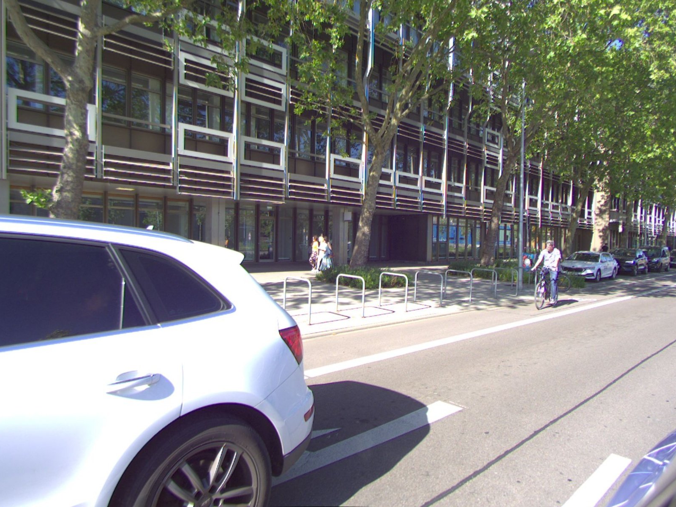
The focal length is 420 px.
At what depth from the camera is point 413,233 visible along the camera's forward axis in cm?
2834

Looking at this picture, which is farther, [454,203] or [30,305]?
[454,203]

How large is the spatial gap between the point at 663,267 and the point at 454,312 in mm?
27213

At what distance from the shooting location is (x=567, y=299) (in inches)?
518

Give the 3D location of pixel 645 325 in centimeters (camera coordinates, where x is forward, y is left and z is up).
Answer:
(852, -603, -136)

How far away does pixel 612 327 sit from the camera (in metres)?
8.38

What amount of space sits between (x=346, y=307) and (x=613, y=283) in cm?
1538

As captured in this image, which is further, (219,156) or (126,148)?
(219,156)

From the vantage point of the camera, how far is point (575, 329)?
8104 mm

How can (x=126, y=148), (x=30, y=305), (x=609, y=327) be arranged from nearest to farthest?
(x=30, y=305) < (x=609, y=327) < (x=126, y=148)

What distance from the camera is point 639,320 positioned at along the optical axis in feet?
30.3

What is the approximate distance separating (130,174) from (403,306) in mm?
10885

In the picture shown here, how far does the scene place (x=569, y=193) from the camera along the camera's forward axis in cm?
4468

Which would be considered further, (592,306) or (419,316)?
(592,306)

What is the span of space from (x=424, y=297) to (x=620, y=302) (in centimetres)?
559

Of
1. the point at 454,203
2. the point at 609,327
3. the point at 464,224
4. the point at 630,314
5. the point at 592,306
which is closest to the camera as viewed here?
the point at 609,327

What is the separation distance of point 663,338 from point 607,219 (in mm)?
46087

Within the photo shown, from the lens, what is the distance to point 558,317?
9559 millimetres

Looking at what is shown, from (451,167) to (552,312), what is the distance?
67.0 feet

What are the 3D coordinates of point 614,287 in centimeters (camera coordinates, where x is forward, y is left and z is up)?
(1758, -1122, -133)

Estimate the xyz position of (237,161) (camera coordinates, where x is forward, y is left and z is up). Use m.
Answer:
(16.49, 4.02, 3.52)

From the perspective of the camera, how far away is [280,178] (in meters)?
19.3

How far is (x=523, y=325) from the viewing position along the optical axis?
8.52 m
